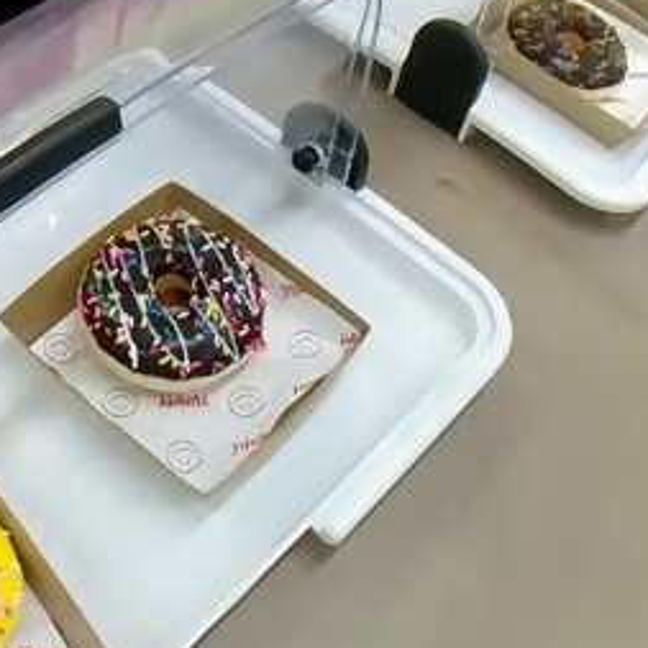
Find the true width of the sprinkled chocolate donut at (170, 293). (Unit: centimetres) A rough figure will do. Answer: Around 9 cm, I'd say.
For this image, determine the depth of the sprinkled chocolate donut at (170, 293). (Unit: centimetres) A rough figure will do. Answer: Roughly 47 cm from the viewpoint.
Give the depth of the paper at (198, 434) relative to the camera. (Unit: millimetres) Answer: Approximately 465 mm.
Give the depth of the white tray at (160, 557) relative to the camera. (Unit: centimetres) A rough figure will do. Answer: I'd estimate 43 cm.
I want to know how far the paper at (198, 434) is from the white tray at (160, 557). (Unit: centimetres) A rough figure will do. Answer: I'd say 7 cm.
